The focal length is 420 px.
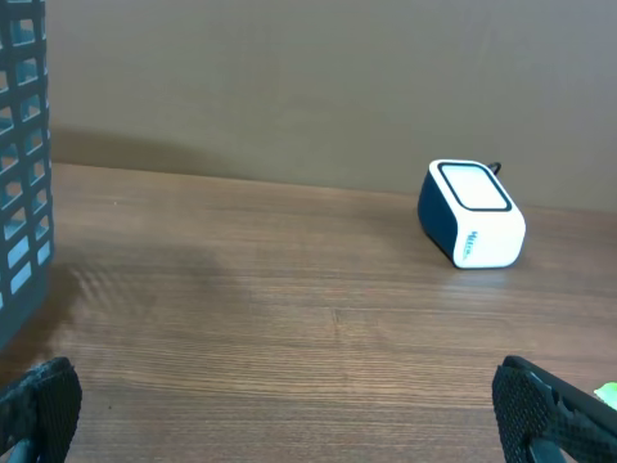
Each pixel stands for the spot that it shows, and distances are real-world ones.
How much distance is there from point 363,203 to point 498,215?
0.19 meters

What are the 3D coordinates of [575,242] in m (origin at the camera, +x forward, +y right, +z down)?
(0.584, 0.365, 0.015)

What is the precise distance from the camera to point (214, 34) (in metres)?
0.51

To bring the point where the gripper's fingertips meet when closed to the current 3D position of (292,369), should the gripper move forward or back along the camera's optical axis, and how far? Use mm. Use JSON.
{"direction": "forward", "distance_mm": 225}

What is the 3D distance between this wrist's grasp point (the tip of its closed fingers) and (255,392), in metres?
0.22

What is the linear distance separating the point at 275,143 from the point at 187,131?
125 millimetres

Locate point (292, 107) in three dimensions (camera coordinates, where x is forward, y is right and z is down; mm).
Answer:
(568, -23, -169)

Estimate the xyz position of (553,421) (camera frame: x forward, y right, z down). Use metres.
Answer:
(0.074, 0.043, 0.033)

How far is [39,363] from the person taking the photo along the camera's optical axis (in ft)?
0.94

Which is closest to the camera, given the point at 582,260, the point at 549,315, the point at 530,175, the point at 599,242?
the point at 549,315

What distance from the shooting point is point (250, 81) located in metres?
0.55

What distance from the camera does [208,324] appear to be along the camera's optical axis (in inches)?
13.69

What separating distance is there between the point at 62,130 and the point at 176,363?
0.42 m

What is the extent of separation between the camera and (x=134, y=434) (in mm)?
255

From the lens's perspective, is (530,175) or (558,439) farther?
(530,175)

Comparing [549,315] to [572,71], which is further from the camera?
[572,71]

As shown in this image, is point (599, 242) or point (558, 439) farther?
point (599, 242)

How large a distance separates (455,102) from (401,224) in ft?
0.62

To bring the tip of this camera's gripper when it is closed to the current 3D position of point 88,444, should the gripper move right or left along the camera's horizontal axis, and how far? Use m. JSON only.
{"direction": "left", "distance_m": 0.128}

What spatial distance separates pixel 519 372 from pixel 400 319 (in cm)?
31.1

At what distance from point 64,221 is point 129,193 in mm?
96

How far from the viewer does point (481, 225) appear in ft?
1.51

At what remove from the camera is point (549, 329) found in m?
0.41

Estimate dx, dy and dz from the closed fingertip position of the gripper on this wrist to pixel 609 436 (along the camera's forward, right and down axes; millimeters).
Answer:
(-33, 49, -4)

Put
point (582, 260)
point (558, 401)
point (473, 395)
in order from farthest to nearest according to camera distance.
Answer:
point (582, 260) > point (473, 395) > point (558, 401)

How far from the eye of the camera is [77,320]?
329mm

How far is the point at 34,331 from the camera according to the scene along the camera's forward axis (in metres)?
0.31
